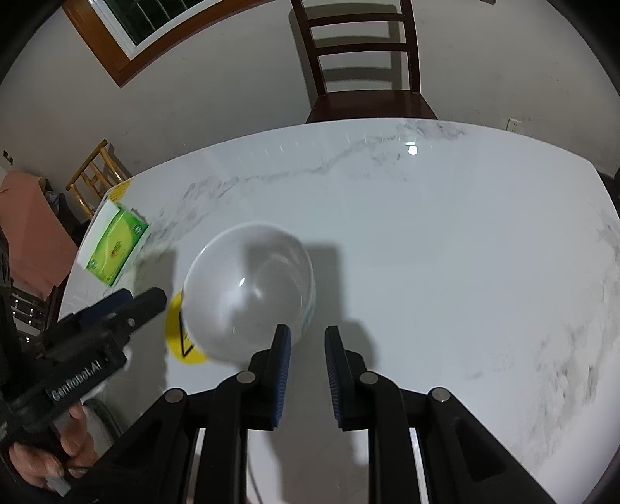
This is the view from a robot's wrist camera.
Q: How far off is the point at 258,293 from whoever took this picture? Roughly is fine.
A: 21 cm.
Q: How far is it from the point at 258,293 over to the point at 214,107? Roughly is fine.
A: 99 cm.
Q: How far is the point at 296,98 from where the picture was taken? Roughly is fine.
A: 77 cm.
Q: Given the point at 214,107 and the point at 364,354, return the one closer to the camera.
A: The point at 364,354.
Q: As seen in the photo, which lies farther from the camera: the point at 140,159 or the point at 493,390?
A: The point at 140,159.
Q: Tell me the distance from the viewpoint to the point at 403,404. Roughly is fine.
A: 6 cm.
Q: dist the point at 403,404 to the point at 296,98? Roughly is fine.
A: 101 cm.
